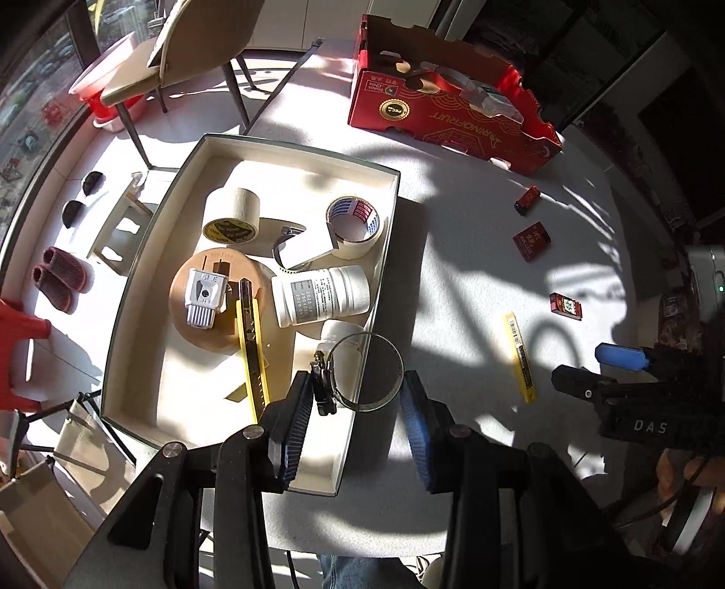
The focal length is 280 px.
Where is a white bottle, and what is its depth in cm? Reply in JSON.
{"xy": [322, 297], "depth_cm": 19.4}
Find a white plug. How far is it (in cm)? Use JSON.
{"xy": [204, 295], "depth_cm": 18.3}
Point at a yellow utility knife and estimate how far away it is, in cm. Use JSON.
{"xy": [252, 354], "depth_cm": 19.4}
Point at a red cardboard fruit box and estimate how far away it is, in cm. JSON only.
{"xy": [453, 118], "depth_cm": 25.9}
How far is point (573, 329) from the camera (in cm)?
29.6
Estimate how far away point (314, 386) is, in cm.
12.6
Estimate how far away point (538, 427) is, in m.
0.26
